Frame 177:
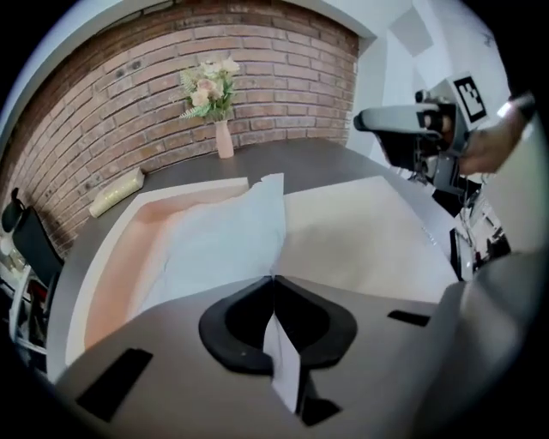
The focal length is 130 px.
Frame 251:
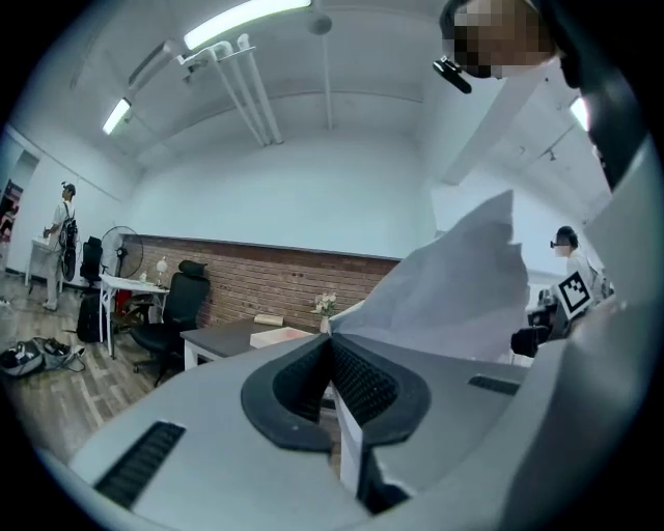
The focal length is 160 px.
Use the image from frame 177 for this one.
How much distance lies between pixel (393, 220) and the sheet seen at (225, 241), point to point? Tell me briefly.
Roughly 27.4 cm.
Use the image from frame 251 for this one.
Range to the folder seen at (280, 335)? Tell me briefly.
About 88.2 cm.
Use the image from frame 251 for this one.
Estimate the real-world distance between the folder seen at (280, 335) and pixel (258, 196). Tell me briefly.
Just about 136.6 cm.
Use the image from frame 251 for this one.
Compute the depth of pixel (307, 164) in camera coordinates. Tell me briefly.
I'd estimate 153.6 cm.
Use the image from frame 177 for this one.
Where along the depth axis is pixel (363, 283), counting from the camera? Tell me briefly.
About 13.9 cm from the camera.
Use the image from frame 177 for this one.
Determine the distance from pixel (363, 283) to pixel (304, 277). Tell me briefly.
Just about 7.9 cm.
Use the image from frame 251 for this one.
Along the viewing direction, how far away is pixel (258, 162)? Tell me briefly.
Roughly 159.8 cm.
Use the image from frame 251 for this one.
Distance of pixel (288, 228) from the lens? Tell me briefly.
I'd say 138.4 cm.
